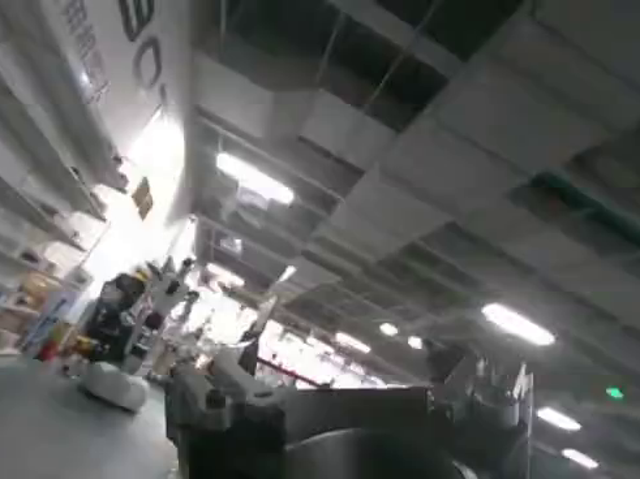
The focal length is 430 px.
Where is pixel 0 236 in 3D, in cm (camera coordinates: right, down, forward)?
(-211.0, -2.1, 284.7)

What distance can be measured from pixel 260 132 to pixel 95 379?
10.752 ft

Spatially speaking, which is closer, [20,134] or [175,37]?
[20,134]

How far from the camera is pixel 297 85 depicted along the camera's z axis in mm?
4437

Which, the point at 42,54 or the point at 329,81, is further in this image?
the point at 329,81

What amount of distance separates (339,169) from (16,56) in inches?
151.65

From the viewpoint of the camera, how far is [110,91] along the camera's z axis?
11.007 feet

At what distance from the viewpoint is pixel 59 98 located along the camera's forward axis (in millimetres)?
2603

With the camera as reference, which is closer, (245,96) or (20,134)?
(20,134)

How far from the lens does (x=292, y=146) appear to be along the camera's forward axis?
5.677 metres

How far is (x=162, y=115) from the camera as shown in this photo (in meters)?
4.699

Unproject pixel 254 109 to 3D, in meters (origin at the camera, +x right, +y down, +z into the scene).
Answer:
(-0.749, -1.489, 5.004)

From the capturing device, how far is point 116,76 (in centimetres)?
335.1

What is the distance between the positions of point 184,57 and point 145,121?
798 mm

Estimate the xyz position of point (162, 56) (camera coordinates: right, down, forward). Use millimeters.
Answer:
(-1435, -1663, 3955)

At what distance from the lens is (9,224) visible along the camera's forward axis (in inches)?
113.28

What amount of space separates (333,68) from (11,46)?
290.6 cm

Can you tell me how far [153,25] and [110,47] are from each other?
0.601 metres

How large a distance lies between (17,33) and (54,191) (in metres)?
1.419

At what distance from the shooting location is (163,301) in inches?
177.81

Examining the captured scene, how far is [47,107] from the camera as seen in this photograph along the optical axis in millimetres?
2678
